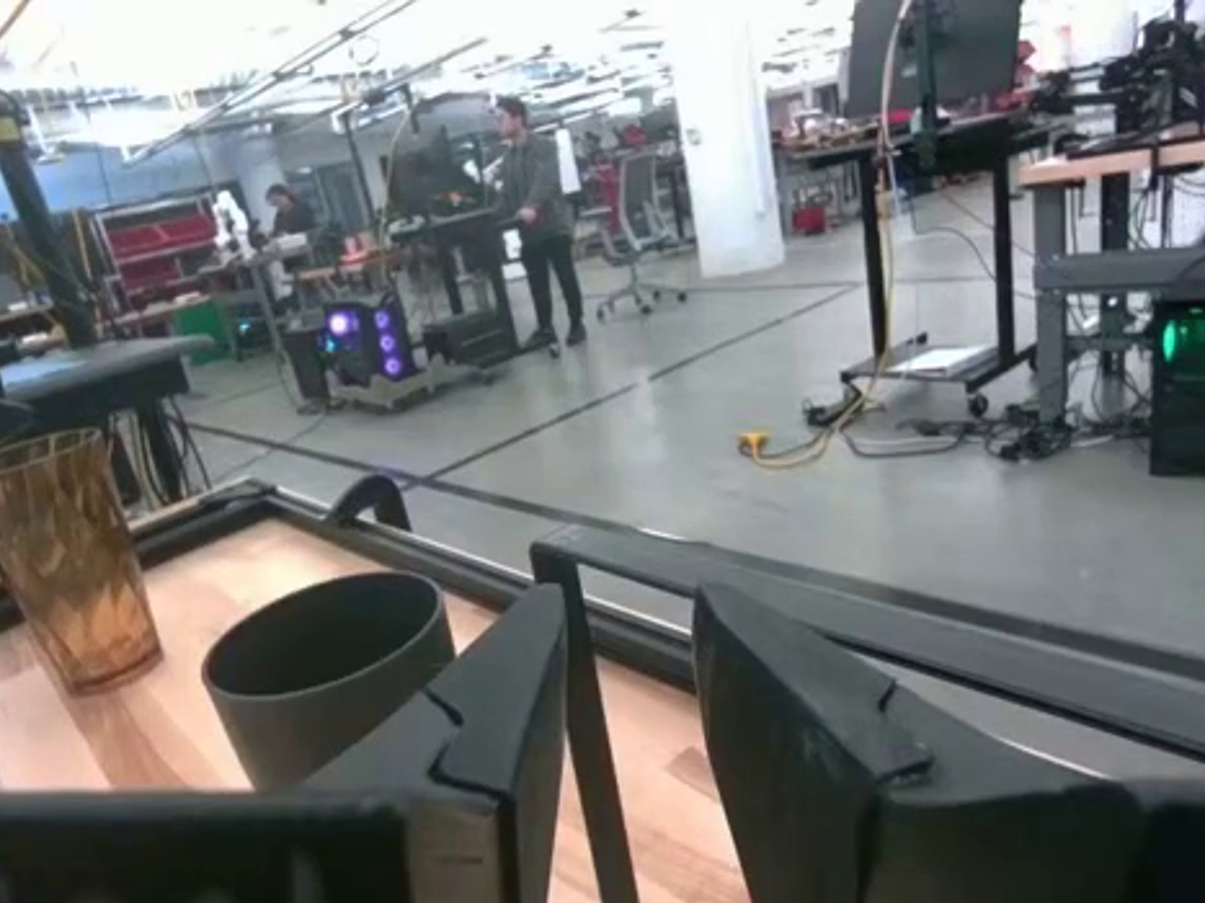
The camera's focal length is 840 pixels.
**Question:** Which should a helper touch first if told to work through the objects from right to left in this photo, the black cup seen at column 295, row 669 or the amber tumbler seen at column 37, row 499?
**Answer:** the black cup

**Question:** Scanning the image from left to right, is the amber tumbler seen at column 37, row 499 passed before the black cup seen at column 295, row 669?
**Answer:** yes

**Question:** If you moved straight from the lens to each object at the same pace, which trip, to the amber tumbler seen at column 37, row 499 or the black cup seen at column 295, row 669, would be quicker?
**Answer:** the black cup

